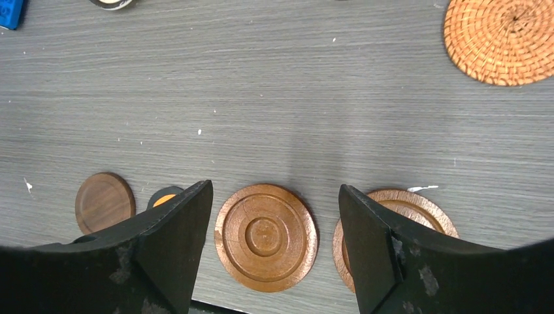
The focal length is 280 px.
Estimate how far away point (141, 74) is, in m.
0.341
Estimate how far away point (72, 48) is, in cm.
37.2
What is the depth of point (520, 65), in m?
0.231
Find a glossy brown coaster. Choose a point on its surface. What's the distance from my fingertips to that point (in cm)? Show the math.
Where the fingertips would meet: at (272, 190), depth ≈ 14.9 cm
Glossy brown coaster: at (266, 235), depth ≈ 29.1 cm
Forward = object depth − fingertip depth = 29.1 − 14.9 = 14.2 cm
Right of the fingertips ≈ -1.0 cm
Down from the fingertips ≈ 6.2 cm
Distance = √(forward² + right² + down²) = √(14.2² + (-1.0)² + 6.2²) = 15.5 cm
